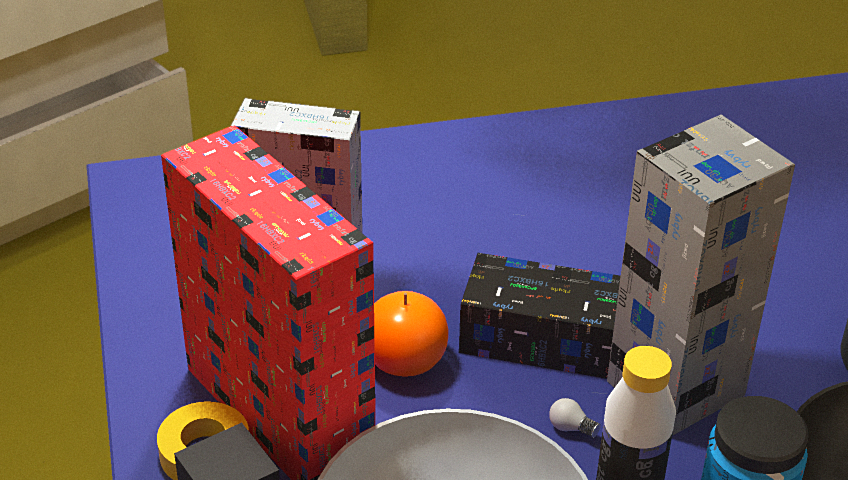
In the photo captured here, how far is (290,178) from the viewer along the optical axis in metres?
0.964

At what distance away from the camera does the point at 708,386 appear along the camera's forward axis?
1057 millimetres

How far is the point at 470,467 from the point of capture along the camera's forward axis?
3.331 feet

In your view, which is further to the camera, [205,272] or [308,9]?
[308,9]

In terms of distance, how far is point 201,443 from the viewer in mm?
985

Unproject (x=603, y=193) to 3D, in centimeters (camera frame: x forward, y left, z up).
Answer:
(129.2, -16.0, 4.1)

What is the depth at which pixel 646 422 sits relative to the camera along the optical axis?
93.4cm

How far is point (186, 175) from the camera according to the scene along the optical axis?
0.965m

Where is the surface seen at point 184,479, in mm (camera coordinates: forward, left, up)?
(979, 162, -162)

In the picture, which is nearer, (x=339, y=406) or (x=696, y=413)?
(x=339, y=406)

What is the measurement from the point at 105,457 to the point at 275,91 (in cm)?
94.9

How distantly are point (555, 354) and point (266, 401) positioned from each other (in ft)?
0.767

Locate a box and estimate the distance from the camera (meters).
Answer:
(539, 315), 1.088 meters

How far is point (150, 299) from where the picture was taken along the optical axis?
1.175 m

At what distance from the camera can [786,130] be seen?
137.1 centimetres

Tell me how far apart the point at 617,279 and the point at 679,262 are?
14.8 centimetres

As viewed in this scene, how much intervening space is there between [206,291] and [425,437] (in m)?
0.184

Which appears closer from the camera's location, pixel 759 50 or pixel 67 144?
pixel 67 144
